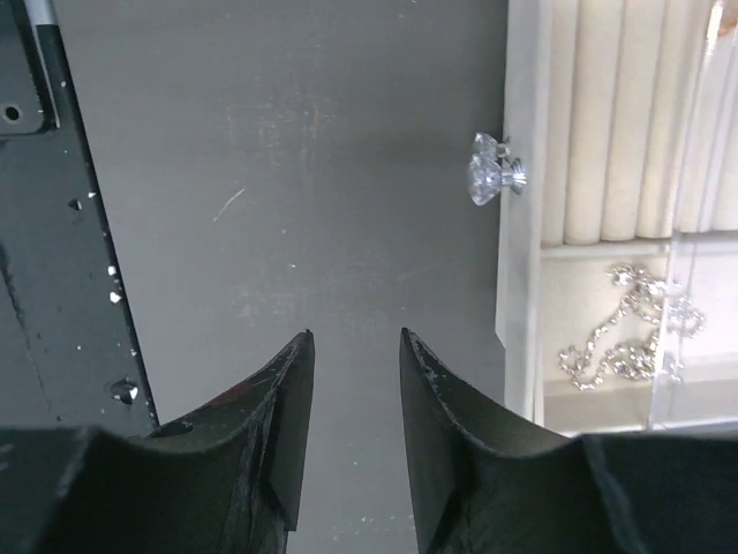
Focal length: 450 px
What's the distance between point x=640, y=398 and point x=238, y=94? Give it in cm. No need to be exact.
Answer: 25
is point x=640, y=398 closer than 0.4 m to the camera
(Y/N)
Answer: Y
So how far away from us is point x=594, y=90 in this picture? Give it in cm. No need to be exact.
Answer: 16
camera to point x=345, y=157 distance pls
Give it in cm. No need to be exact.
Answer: 25
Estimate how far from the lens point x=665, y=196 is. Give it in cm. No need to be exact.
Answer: 17
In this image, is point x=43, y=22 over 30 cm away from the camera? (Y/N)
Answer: N
